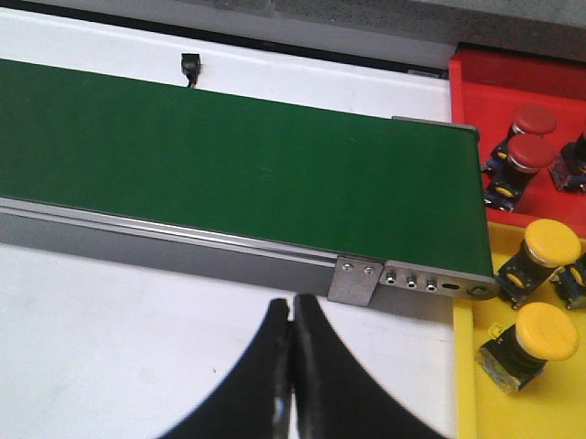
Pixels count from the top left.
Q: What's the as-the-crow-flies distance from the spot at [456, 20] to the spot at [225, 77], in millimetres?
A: Approx. 264 mm
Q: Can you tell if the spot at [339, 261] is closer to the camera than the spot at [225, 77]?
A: Yes
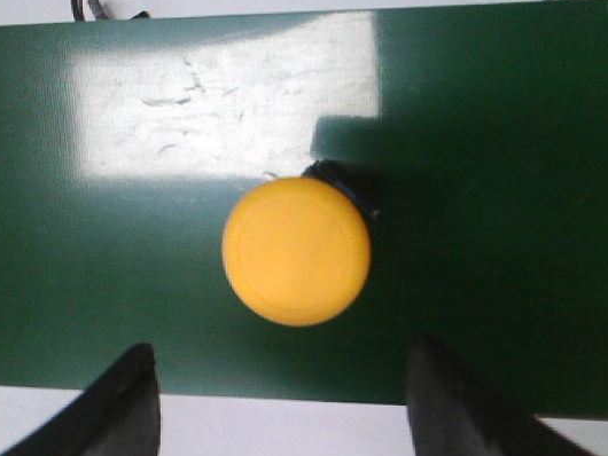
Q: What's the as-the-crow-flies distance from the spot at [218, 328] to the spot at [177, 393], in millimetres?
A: Approx. 34 mm
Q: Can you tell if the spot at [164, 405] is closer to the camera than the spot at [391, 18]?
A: No
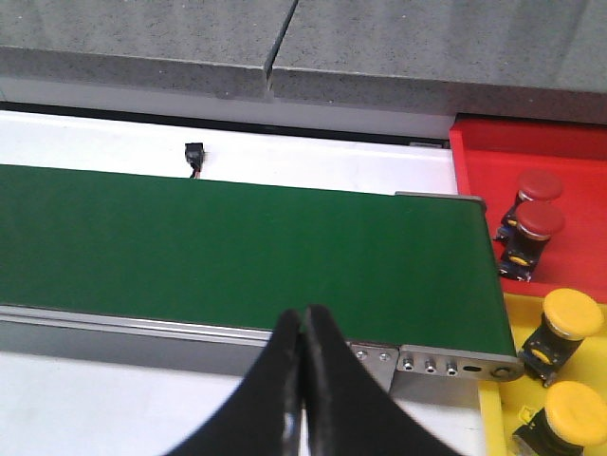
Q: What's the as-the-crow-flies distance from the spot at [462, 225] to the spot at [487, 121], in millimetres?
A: Approx. 209 mm
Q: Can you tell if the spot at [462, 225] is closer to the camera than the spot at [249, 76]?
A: Yes
